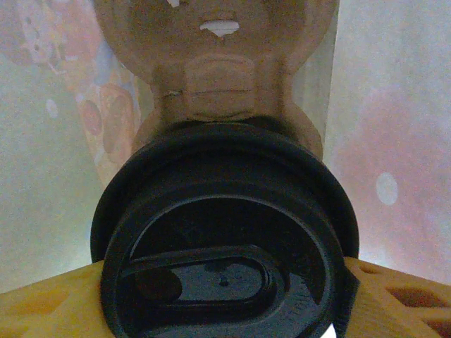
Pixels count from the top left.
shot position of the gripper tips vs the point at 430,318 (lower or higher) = higher
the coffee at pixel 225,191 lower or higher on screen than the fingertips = higher
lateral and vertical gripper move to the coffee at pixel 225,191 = left 0.00 metres; up 0.04 metres
